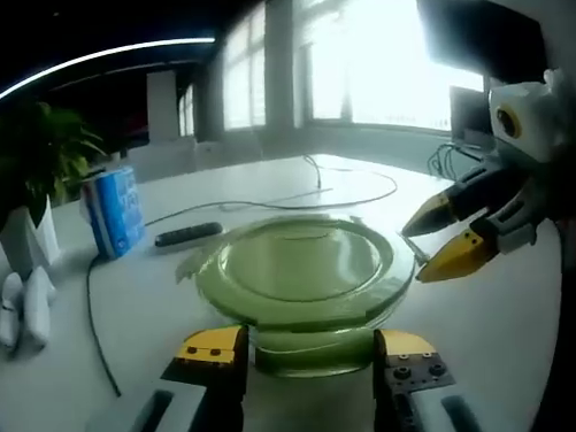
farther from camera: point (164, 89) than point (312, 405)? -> Yes.
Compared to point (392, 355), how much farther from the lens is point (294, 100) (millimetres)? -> Around 2177 mm, I think.
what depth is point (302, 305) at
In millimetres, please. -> About 123 mm from the camera.
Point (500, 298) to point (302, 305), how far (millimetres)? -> Around 254 mm.
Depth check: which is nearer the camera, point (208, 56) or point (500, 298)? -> Point (500, 298) is nearer.
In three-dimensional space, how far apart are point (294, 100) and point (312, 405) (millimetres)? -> 2483 mm or so.
